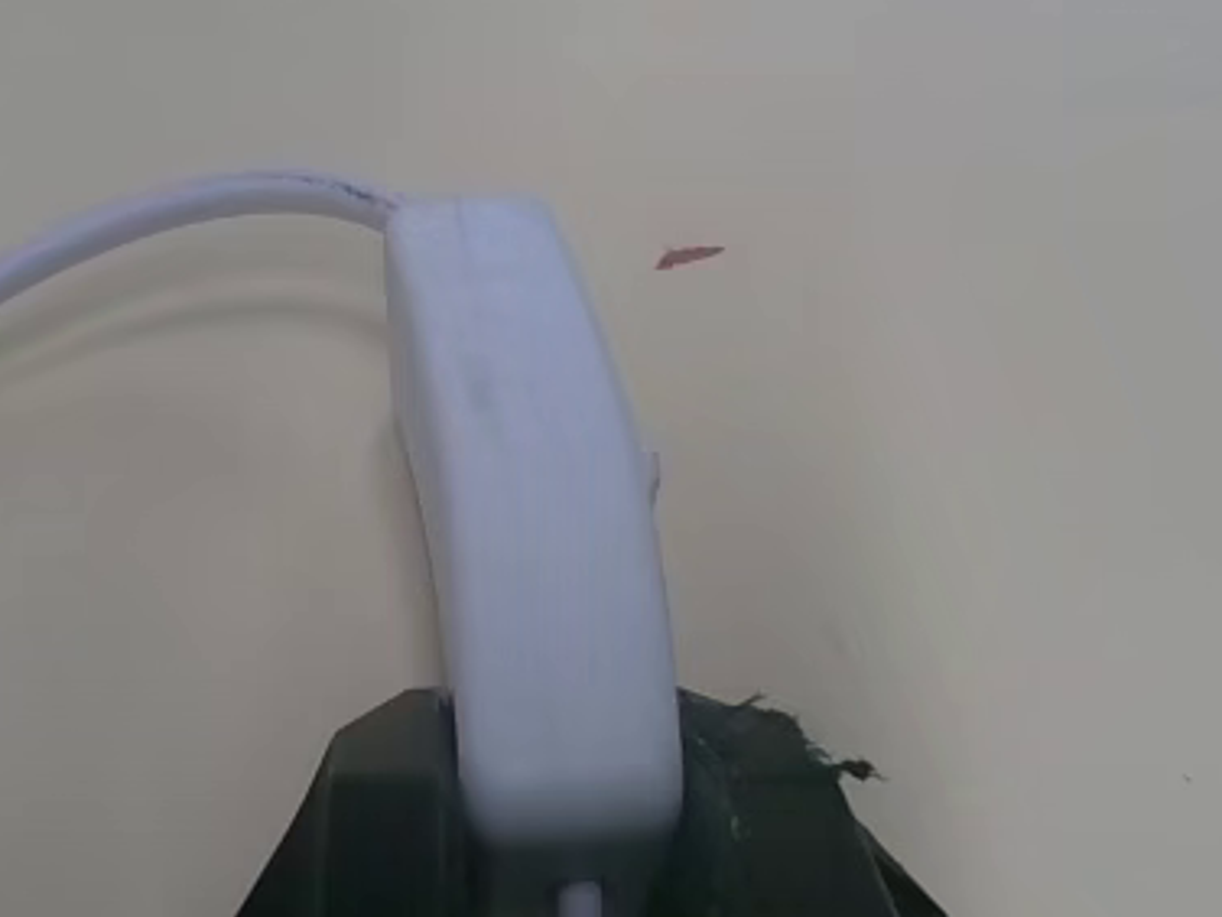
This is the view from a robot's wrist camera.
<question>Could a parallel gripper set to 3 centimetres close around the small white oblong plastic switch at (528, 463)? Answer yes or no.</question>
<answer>yes</answer>
